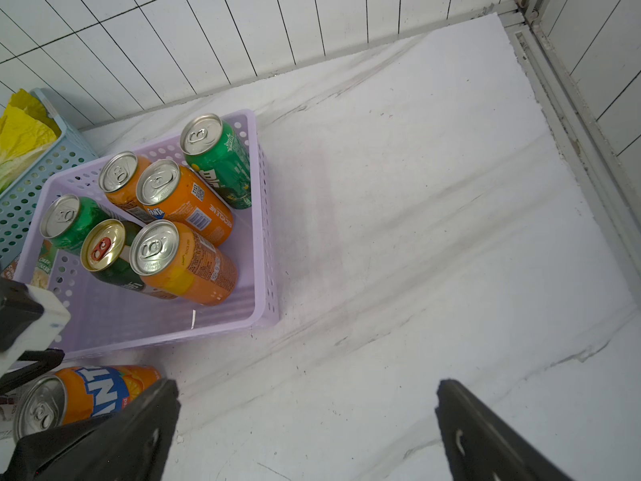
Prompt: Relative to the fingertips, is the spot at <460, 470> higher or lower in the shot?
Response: In the shot, the spot at <460, 470> appears lower than the fingertips.

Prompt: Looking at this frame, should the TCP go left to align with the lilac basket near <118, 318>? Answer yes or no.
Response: yes

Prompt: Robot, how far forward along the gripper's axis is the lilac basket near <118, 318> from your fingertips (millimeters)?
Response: Looks like 229 mm.

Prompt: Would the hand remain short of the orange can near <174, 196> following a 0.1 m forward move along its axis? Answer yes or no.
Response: yes

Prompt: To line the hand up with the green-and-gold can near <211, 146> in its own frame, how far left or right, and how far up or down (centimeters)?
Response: The sideways and vertical offset from the gripper's axis to the green-and-gold can near <211, 146> is 10.6 cm to the left and 4.3 cm up.

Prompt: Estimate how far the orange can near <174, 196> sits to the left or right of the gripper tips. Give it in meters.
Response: 0.143 m to the left to line up with the orange can near <174, 196>.

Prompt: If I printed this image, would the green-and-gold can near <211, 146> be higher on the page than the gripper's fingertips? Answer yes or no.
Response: Yes.

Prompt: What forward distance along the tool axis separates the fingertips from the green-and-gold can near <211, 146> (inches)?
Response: 9.4 in in the pointing direction.

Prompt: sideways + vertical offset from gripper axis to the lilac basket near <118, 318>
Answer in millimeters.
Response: Aligning the claw with the lilac basket near <118, 318> in the gripper frame takes 269 mm to the left and 173 mm down.

